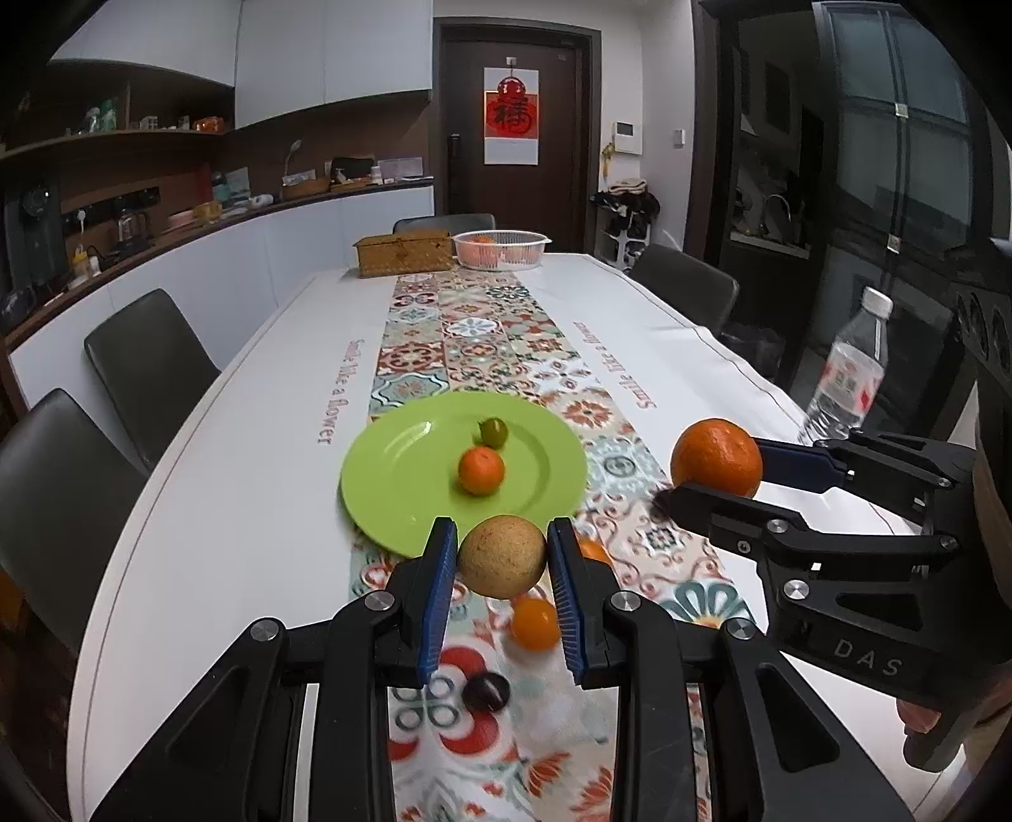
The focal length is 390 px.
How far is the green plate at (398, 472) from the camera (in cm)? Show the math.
Physical size ≈ 22.1 cm
Edges: (341, 493), (580, 443)
Size in pixels = √((580 − 341)² + (493 − 443)²) = 244 px
Depth = focal length × physical size ÷ size in pixels = 390 × 22.1 ÷ 244 = 35.3 cm
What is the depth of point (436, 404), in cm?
41.8
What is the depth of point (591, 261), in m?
1.08
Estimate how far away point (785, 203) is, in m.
1.95
